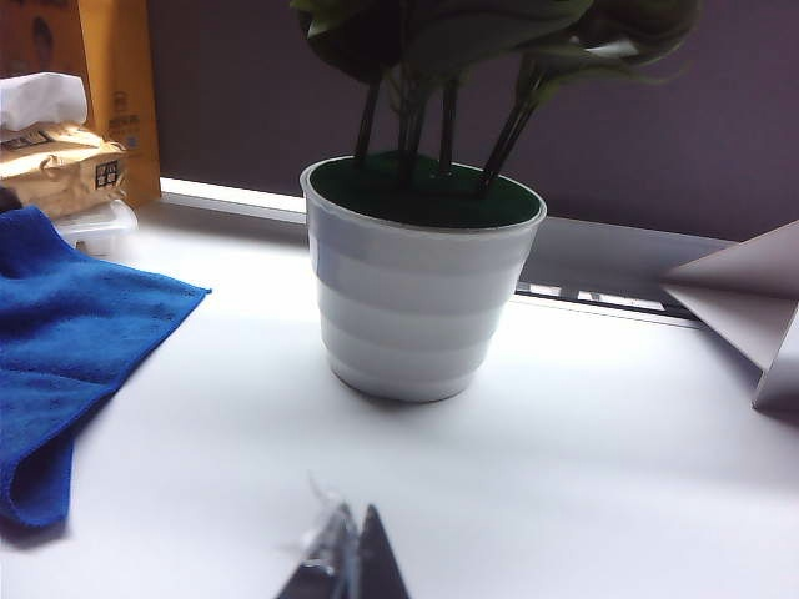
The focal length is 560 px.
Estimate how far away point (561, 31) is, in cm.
26.3
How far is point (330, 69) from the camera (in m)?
0.618
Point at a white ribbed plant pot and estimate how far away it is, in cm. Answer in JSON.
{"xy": [418, 293], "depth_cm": 33.3}
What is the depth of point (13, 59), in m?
0.584
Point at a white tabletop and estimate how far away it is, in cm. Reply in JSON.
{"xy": [599, 474], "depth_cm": 34.7}
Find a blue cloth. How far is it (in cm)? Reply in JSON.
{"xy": [75, 351], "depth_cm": 38.7}
